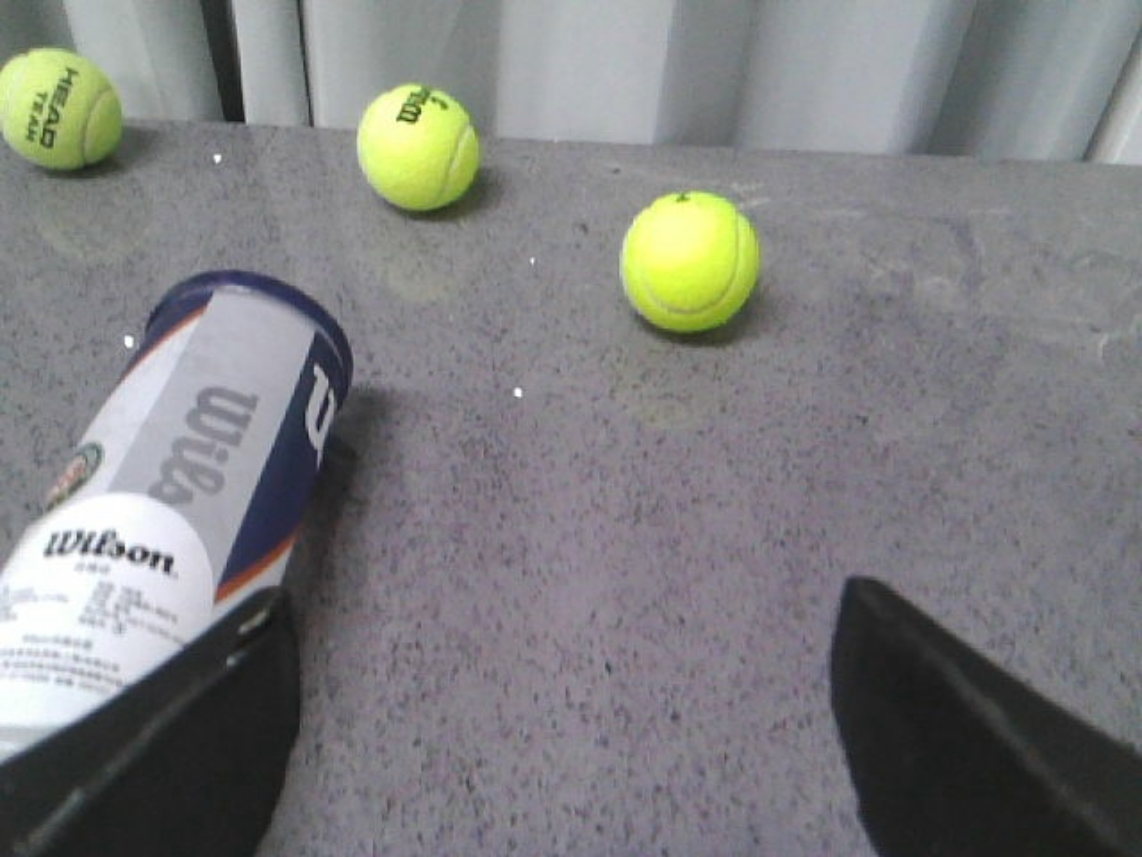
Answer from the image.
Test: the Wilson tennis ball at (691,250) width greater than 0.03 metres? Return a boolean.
true
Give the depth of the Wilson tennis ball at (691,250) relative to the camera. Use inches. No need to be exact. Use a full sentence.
In camera coordinates, the Wilson tennis ball at (691,250) has a depth of 16 inches.
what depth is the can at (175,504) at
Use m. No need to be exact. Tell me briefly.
The can at (175,504) sits 0.26 metres from the camera.
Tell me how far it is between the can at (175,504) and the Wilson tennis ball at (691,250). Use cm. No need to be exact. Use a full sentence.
A string stretched from the can at (175,504) to the Wilson tennis ball at (691,250) would measure 25 centimetres.
